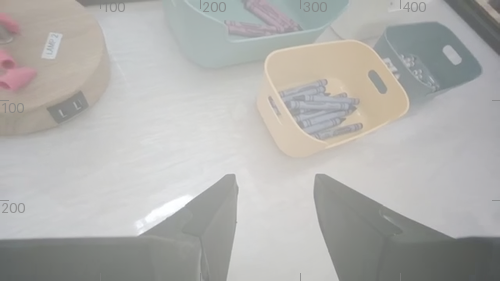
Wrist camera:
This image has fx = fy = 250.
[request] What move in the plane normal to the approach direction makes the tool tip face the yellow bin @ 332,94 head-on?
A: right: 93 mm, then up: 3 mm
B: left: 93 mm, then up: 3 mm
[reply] A: right: 93 mm, then up: 3 mm
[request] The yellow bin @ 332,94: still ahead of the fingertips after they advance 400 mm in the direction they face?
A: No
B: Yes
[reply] A: No
